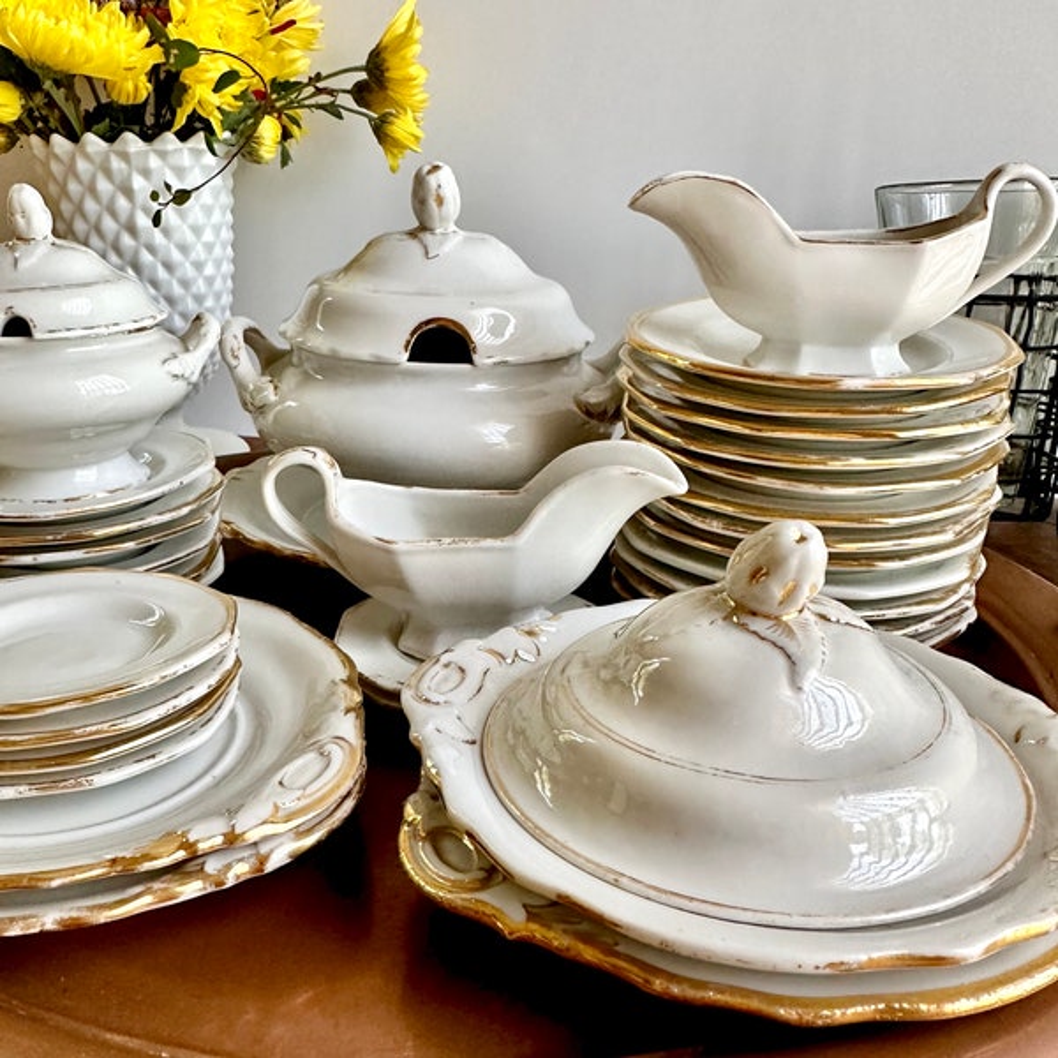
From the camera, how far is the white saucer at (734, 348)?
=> 0.835 metres.
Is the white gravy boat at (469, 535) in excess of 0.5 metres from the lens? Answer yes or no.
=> Yes.
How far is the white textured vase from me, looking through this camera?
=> 0.992 metres.
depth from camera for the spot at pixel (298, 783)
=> 0.639 metres.
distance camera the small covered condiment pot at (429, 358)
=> 0.889 metres.
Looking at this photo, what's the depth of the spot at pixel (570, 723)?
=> 0.619 metres.
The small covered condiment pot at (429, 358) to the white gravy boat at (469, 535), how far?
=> 0.120 metres.
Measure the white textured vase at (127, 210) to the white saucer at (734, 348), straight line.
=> 0.381 metres.
